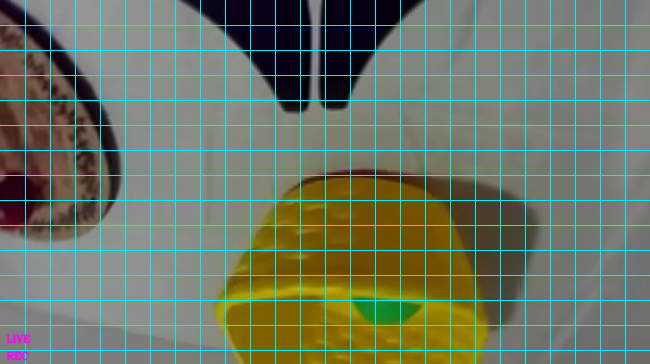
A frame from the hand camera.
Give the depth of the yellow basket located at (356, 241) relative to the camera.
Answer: 34.3 cm.
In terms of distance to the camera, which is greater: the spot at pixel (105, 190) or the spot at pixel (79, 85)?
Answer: The spot at pixel (105, 190).
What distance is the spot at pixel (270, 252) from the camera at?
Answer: 35.6 cm.
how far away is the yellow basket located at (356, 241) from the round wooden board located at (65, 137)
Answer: 26.3 cm.
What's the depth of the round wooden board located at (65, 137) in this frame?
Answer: 41.7 cm.
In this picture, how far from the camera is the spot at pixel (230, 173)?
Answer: 43.2 cm.
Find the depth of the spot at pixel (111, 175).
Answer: 45.9 cm.
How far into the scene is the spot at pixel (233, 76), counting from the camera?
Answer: 35.7 cm.
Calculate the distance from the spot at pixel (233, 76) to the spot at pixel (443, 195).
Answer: 18.2 cm.
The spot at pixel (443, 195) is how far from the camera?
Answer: 40.8 cm.
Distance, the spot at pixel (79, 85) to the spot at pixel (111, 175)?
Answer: 10.3 cm.
